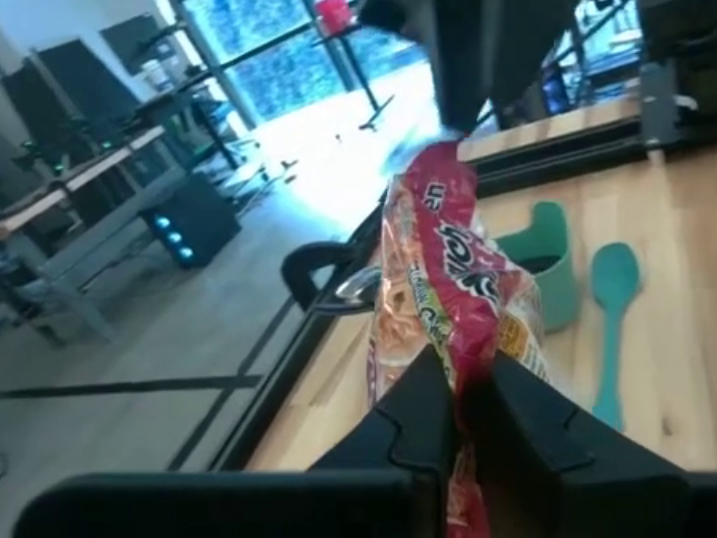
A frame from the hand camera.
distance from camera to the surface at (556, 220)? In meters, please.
0.39 m.
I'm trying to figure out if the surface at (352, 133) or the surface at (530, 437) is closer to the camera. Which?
The surface at (530, 437).
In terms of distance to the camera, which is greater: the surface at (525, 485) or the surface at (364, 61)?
The surface at (364, 61).
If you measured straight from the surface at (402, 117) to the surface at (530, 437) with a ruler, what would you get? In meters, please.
4.45 m.
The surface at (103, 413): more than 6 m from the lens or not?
Nope.
